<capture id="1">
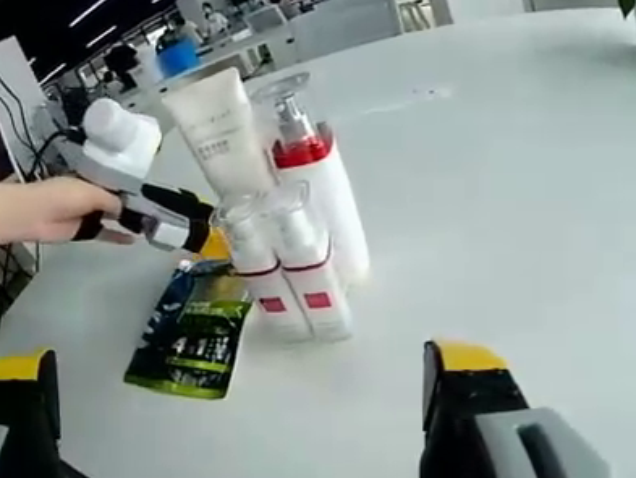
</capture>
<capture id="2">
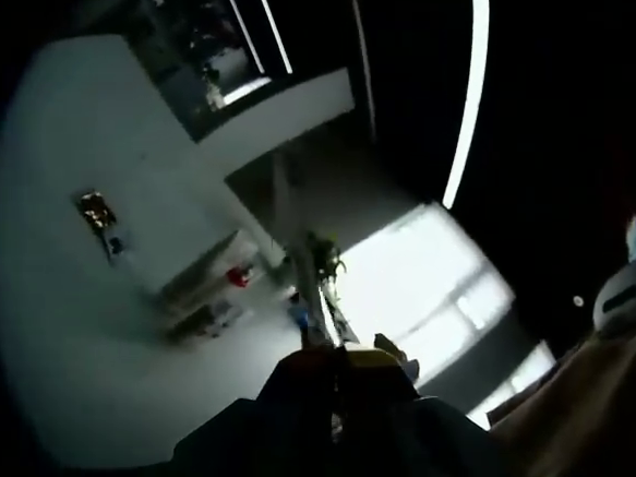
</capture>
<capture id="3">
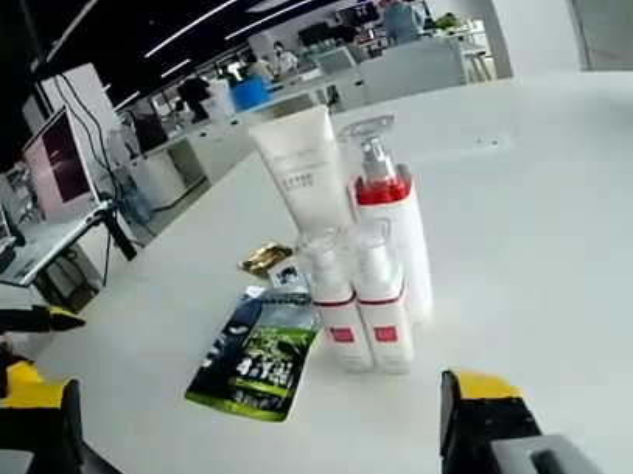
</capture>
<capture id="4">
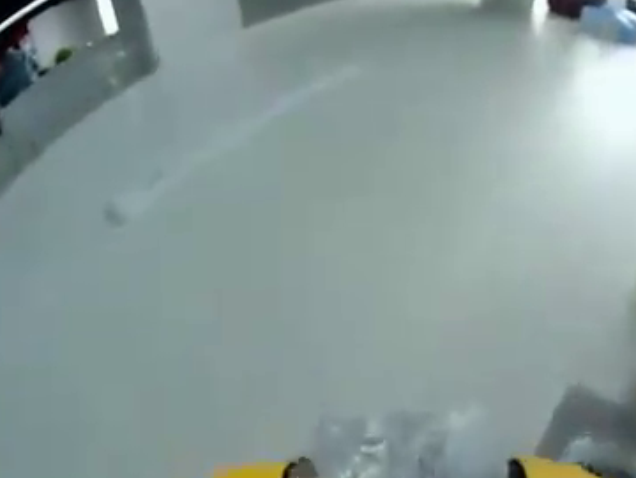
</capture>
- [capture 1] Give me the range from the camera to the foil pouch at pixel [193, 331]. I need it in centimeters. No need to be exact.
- 28cm
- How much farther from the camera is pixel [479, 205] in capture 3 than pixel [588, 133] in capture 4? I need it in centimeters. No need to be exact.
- 13cm
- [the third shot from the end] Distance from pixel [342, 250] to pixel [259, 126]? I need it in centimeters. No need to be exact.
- 181cm
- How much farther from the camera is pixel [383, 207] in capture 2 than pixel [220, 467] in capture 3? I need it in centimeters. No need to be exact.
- 260cm
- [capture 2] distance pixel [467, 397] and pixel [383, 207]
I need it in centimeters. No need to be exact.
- 246cm
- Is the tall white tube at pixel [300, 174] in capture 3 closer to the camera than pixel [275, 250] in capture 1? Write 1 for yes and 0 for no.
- 0
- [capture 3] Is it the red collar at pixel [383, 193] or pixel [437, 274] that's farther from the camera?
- pixel [437, 274]
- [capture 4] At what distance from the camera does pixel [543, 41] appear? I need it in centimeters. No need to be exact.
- 45cm
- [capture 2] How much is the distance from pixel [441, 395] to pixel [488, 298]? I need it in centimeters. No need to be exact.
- 119cm
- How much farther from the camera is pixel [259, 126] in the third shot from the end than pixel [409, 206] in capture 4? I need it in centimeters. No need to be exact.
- 232cm
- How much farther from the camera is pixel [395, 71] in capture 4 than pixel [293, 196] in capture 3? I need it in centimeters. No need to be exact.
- 15cm
